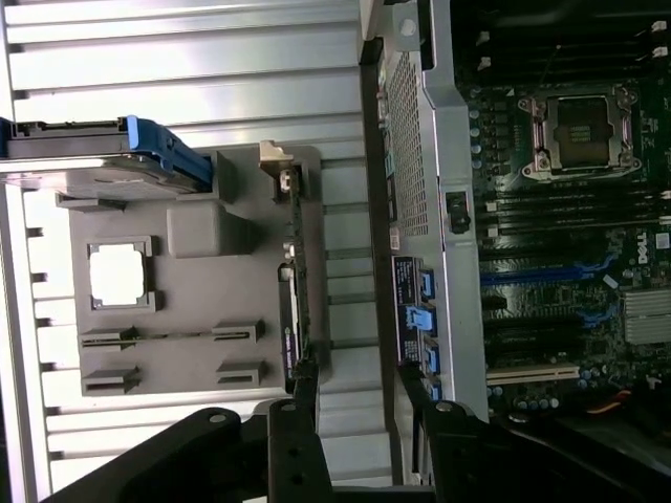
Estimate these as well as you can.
What distance is the gpu at (295, 283) from the camera at? Measure in centimetres. Return JSON.
=> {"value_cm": 28.2}
Give me the depth of point (482, 213). Measure in centimetres. Return JSON.
=> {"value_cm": 34.0}
What's the length of the vector from the gpu at (295, 283) to point (482, 213)? Measure in centimetres. Return JSON.
=> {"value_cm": 16.9}
How far back from the lens is point (81, 410)? Measure in centimetres. Return JSON.
=> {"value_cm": 36.9}
50 centimetres — is point (571, 364) closer than that to the camera? Return JSON.
=> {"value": true}
How far does the camera sit from point (165, 199)? Measure in centimetres. Return JSON.
=> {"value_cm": 35.4}
Which is at a greater distance from the camera, point (564, 60) or point (478, 429)? Return JSON.
=> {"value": "point (564, 60)"}
What's the distance from my viewpoint to point (43, 411)? Measure in centimetres. Return JSON.
=> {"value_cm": 36.8}
